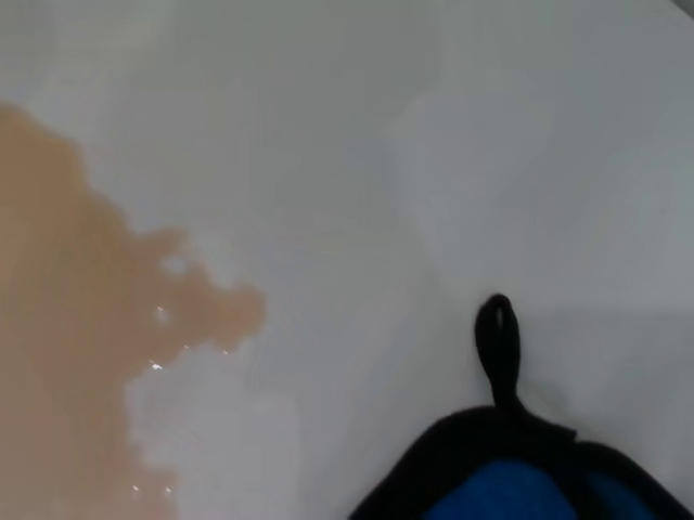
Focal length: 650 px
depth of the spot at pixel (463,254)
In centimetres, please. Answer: 23.6 centimetres
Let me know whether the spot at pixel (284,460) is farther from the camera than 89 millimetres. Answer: yep
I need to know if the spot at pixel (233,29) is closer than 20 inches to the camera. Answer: yep
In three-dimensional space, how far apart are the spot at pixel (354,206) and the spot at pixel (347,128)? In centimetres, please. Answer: 3.2 centimetres
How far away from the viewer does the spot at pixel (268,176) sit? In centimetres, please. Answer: 24.1 centimetres
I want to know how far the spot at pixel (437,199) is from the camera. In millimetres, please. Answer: 242 millimetres
